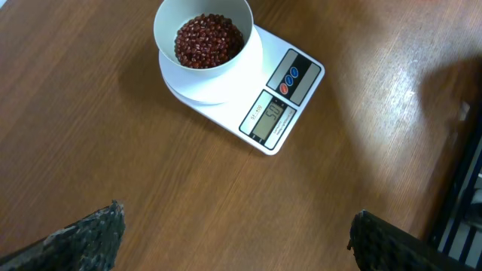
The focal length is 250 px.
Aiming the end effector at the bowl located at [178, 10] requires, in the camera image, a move up.
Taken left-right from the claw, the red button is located 5.9 cm to the right.
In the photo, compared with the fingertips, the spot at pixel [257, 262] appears lower.
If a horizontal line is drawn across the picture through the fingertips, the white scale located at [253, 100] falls above it.
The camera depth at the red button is 34.3 cm.
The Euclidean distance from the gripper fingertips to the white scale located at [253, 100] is 25.6 cm.
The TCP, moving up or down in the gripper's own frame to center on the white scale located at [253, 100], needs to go 3.2 cm down.
